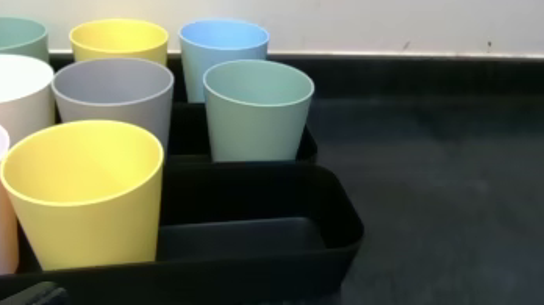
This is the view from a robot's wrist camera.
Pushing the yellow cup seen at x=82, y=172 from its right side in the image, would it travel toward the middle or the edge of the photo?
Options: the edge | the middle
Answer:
the edge
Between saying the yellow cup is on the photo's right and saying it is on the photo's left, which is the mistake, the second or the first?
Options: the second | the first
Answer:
the first
